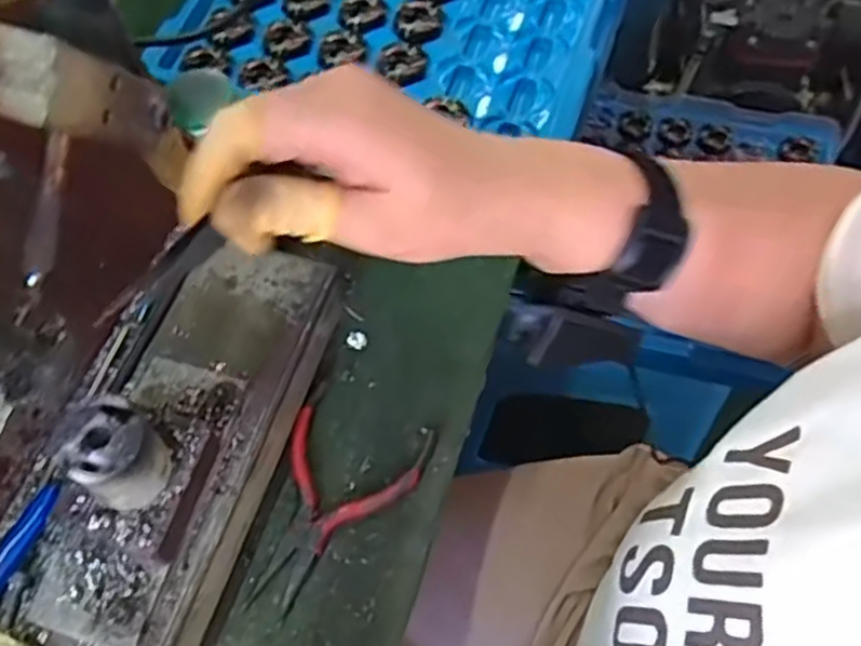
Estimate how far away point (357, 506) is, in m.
0.374
